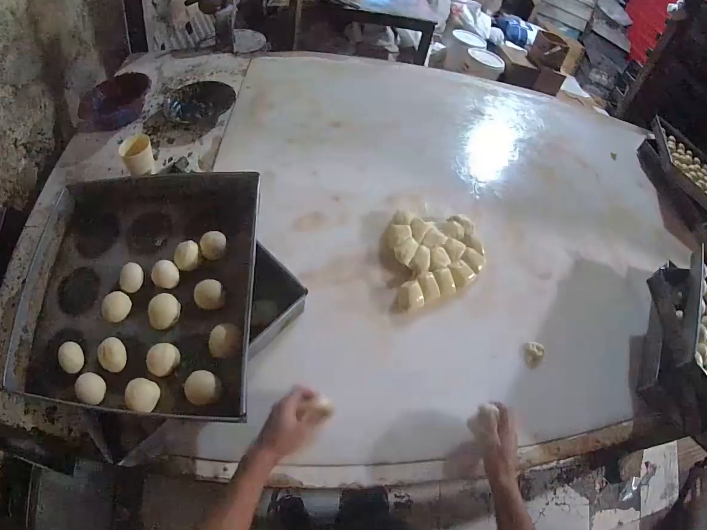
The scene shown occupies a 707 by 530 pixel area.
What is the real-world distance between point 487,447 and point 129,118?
114.3 centimetres

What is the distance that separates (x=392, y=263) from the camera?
70.1 cm

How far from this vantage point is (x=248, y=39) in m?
1.244

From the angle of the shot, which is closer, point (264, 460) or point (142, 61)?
point (264, 460)

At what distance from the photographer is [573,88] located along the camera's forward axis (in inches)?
131.95

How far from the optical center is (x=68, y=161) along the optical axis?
29.61 inches

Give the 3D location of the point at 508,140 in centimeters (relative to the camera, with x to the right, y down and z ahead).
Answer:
(45.6, -37.3, 99.1)

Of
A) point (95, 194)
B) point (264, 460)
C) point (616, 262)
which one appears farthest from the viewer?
point (616, 262)

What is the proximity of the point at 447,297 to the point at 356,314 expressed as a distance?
17.3 centimetres

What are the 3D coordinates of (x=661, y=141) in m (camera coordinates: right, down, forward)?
(1.182, -0.492, 1.001)

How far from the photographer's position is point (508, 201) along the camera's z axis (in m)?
0.872

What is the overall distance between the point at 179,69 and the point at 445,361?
3.729 ft

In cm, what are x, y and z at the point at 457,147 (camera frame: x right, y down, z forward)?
(27.5, -31.5, 93.0)

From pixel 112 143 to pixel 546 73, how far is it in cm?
302.3

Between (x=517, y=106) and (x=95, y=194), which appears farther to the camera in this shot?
(x=517, y=106)

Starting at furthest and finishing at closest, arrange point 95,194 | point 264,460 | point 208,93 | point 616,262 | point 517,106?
1. point 517,106
2. point 208,93
3. point 616,262
4. point 95,194
5. point 264,460

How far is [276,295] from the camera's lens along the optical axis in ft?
1.935

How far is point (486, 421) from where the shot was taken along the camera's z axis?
0.501 m

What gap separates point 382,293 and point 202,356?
0.327 meters

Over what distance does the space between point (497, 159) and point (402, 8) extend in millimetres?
1544

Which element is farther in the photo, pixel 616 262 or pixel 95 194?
pixel 616 262

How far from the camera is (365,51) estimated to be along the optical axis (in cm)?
221.4

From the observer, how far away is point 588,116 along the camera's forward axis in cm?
117.9
